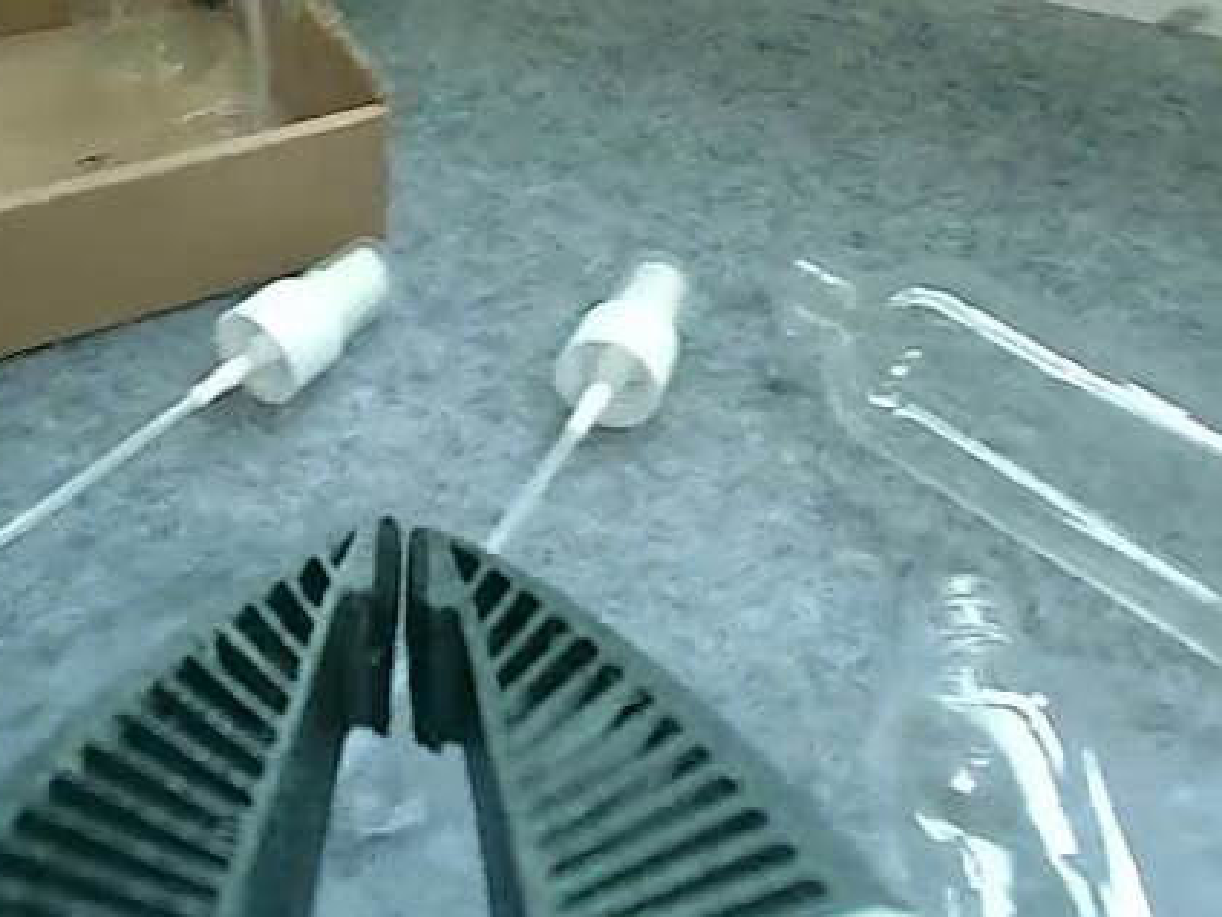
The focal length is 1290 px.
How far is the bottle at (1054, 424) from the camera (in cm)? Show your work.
Real size ~ 3.7 cm
Endpoints: (997, 526), (1088, 365)
Size in pixels = sqrt((1088 - 997)**2 + (526 - 365)**2) = 185 px
Depth = focal length * real size / size in pixels = 1290 * 3.7 / 185 = 25.8 cm
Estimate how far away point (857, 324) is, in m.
0.30
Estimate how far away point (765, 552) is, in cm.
25.4
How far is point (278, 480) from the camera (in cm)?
26.7
